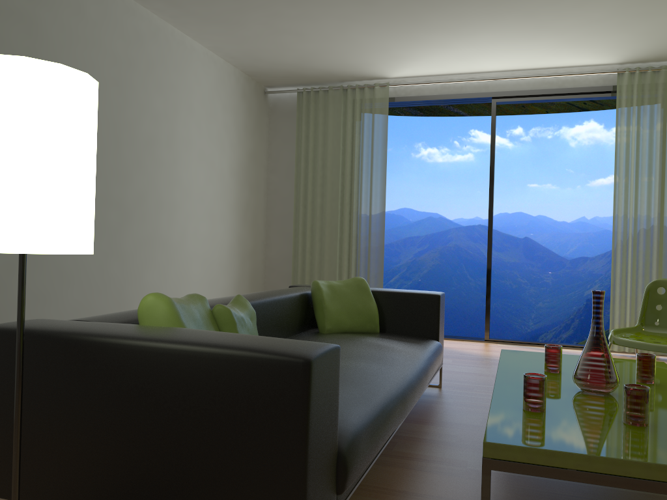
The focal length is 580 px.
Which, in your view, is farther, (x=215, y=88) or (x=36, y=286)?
(x=215, y=88)

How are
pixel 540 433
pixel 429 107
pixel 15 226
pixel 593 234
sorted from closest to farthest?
pixel 15 226 < pixel 540 433 < pixel 593 234 < pixel 429 107

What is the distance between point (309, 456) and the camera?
53.5 inches

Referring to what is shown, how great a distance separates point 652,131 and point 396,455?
4216mm

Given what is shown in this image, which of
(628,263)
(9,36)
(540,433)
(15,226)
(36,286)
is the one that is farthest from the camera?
(628,263)

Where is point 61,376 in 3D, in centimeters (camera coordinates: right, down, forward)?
(-73, 34, 155)

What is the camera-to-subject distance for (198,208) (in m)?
5.10

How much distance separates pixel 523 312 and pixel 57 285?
9.70 m

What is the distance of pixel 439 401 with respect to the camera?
340 centimetres

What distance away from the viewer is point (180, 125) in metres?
4.79

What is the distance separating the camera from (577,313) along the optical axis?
11.1 m

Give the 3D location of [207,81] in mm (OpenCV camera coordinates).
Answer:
(-1131, -1511, 5183)

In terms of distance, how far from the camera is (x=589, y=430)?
1.76 meters

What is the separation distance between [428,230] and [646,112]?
6.84 meters

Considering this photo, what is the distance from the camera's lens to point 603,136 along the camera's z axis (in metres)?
11.0

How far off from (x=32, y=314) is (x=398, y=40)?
3.45 metres

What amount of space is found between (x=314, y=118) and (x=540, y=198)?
6798mm

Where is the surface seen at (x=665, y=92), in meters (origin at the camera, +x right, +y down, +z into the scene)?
(2.94, -1.39, 5.12)

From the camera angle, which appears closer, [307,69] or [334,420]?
[334,420]

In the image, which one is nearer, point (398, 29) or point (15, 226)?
point (15, 226)

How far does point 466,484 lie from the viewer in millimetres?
2192

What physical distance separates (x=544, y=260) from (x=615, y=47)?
23.2ft

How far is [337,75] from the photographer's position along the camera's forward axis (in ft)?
19.1
